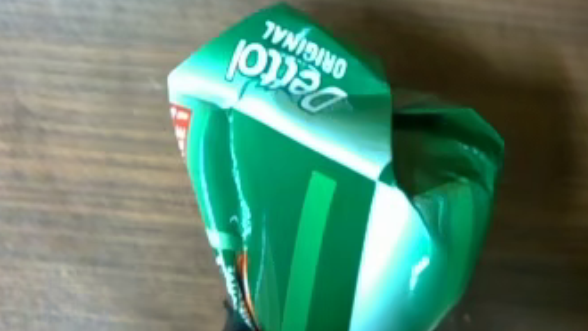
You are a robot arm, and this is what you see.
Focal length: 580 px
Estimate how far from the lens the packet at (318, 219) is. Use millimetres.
69 mm
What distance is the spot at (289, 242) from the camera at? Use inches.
2.8 in
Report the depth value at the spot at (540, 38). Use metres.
0.102 m
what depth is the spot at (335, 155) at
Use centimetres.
6.8 cm
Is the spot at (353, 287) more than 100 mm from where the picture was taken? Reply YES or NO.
NO
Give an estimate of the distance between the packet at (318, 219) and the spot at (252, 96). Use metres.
0.018 m
